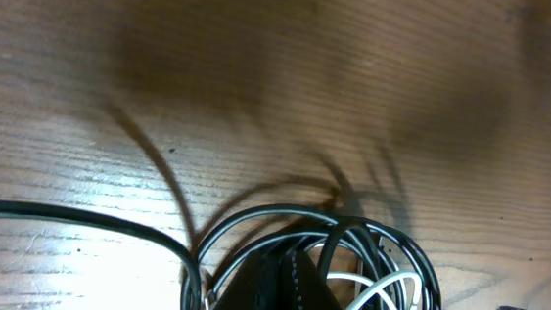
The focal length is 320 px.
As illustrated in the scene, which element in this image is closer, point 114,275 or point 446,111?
point 114,275

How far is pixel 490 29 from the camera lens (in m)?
0.179

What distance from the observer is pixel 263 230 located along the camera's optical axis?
0.162 m

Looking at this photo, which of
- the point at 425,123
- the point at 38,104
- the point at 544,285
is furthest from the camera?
the point at 544,285

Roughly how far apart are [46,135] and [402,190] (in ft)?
0.583

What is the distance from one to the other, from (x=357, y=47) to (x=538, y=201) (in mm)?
210

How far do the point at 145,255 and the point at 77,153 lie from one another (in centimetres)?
5.4

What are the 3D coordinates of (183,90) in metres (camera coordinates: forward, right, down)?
(0.130, -0.037, -0.026)

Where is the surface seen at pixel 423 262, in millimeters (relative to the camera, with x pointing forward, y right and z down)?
(168, 79, 58)

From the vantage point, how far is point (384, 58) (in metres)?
0.159

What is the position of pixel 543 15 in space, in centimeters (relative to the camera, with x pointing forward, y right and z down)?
(19.1, 16.3, -8.5)

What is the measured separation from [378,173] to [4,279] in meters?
0.178

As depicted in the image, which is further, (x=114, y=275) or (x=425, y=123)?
(x=425, y=123)

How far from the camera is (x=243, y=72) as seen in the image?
13.7cm

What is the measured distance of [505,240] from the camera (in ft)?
0.795

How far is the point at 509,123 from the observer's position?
0.678 feet

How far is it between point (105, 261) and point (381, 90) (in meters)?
0.154

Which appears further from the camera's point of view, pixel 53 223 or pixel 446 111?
pixel 446 111

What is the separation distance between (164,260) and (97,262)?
0.028 metres

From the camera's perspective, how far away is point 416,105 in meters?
0.175

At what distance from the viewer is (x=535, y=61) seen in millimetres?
199

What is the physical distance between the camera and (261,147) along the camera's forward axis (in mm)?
149

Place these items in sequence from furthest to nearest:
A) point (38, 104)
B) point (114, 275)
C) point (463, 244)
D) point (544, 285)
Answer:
point (544, 285)
point (463, 244)
point (114, 275)
point (38, 104)
